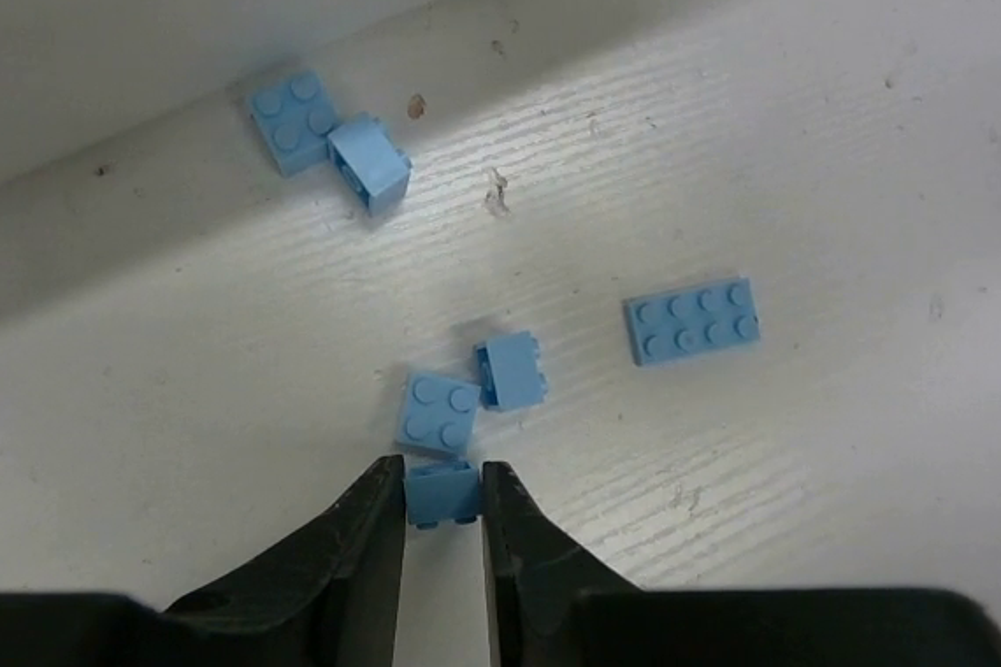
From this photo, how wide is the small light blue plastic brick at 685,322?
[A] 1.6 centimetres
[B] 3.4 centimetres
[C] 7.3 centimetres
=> [A]
